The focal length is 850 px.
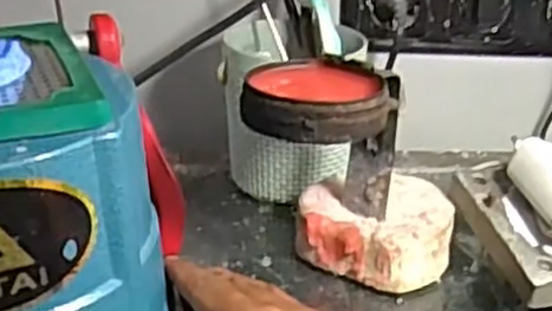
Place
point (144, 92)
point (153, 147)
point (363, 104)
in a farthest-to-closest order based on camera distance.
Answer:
point (144, 92) > point (153, 147) > point (363, 104)

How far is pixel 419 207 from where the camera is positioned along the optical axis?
1.696ft

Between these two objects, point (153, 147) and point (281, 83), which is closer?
point (281, 83)

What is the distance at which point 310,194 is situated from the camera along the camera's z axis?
53.5cm

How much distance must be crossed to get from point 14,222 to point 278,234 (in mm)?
251

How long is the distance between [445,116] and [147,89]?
28.0 centimetres

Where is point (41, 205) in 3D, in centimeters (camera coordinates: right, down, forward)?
(-9.0, 2.0, 34.4)

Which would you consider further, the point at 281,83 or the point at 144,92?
the point at 144,92

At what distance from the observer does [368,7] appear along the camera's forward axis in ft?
2.142

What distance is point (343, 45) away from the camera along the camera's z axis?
0.592 m

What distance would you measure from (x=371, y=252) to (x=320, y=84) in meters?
0.112

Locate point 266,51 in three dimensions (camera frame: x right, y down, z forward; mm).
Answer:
(-6, -75, 626)

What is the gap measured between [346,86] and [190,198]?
200mm

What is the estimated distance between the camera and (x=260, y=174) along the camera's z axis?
59.2cm

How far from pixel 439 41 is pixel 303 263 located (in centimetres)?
23.3

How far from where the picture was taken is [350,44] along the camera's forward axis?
59.5 cm

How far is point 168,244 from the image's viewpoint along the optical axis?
49.3cm

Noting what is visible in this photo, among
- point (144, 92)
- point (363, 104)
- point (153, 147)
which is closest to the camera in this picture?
point (363, 104)

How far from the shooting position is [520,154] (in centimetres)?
49.2

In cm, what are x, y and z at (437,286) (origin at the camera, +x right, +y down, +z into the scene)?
(9.9, 8.0, 50.9)

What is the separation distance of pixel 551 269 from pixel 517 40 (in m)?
0.271

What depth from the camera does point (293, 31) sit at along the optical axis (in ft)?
2.037
